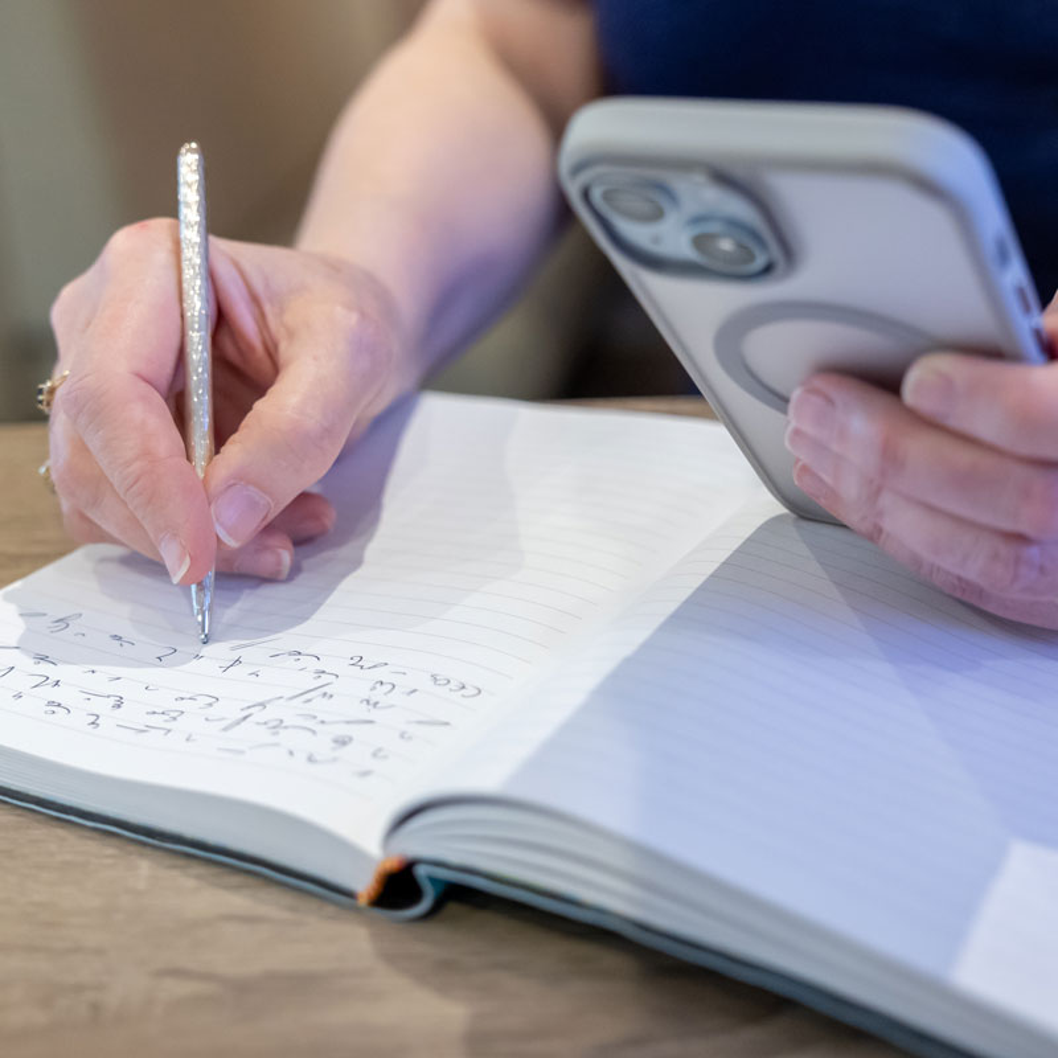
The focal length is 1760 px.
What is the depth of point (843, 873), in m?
0.275
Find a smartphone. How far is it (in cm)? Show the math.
Position in the image: (800, 249)
Endpoints: (562, 185), (1038, 312)
Apparent span = √((1038 - 562)² + (312 - 185)²) = 493 px
Physical span ≈ 8.1 cm
Distance from the camera = focal length × physical span / apparent span = 1760 × 8.1 / 493 = 28.9 cm
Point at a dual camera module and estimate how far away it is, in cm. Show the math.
Position in the image: (685, 222)
Endpoints: (587, 191), (782, 254)
Apparent span = √((782 - 587)² + (254 - 191)²) = 205 px
Physical span ≈ 3.4 cm
Distance from the camera = focal length × physical span / apparent span = 1760 × 3.4 / 205 = 29.2 cm
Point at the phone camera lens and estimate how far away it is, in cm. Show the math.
Position in the image: (730, 247)
Endpoints: (689, 232), (771, 263)
Apparent span = √((771 - 689)² + (263 - 232)²) = 88 px
Physical span ≈ 1.5 cm
Distance from the camera = focal length × physical span / apparent span = 1760 × 1.5 / 88 = 30.0 cm
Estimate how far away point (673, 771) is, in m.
0.289
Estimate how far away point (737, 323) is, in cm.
32.1
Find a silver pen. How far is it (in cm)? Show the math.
Position in the image: (196, 337)
Endpoints: (192, 143), (204, 639)
Apparent span = √((204 - 192)² + (639 - 143)²) = 496 px
Physical span ≈ 11.1 cm
Distance from the camera = focal length × physical span / apparent span = 1760 × 11.1 / 496 = 39.4 cm
